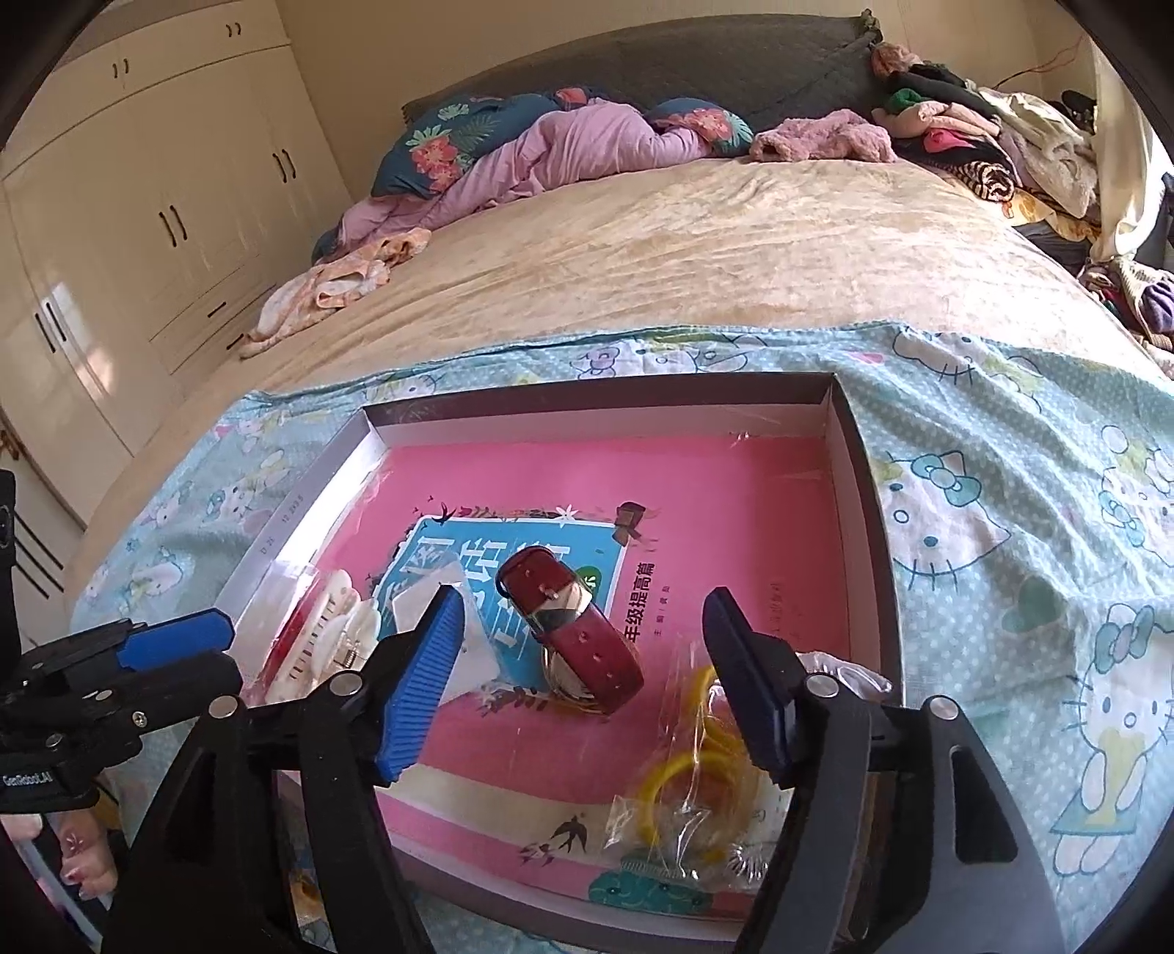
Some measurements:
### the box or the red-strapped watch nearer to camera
the red-strapped watch

